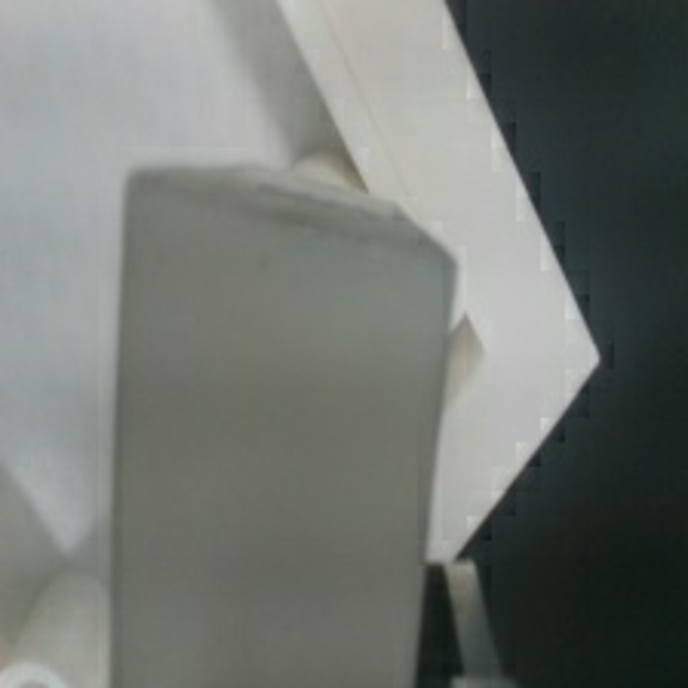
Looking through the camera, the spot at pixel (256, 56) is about 13.3 centimetres away.
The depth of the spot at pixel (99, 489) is 12.7 centimetres.
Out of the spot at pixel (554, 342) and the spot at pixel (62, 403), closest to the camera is the spot at pixel (554, 342).
